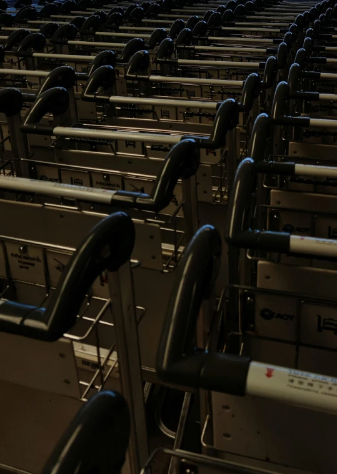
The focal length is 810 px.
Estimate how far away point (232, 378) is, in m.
1.216
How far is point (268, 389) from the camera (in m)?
1.206
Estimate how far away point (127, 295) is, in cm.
150.6
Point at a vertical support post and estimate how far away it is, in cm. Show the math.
Pixel: (190, 207)
Edges: (187, 243), (190, 177)
Size in pixels = √((190 − 187)² + (243 − 177)²) = 66 px
Actual size ≈ 15.4 cm
Depth = focal length × actual size / size in pixels = 810 × 15.4 / 66 = 189.0 cm
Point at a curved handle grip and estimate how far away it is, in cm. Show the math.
Pixel: (185, 324)
Edges: (196, 233), (199, 386)
Size in pixels = √((199 − 196)² + (386 − 233)²) = 153 px
Actual size ≈ 23.6 cm
Depth = focal length × actual size / size in pixels = 810 × 23.6 / 153 = 124.9 cm
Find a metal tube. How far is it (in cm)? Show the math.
Pixel: (115, 135)
Edges: (52, 130), (180, 139)
Size in pixels = √((180 − 52)² + (139 − 130)²) = 128 px
Actual size ≈ 31.9 cm
Depth = focal length × actual size / size in pixels = 810 × 31.9 / 128 = 201.9 cm
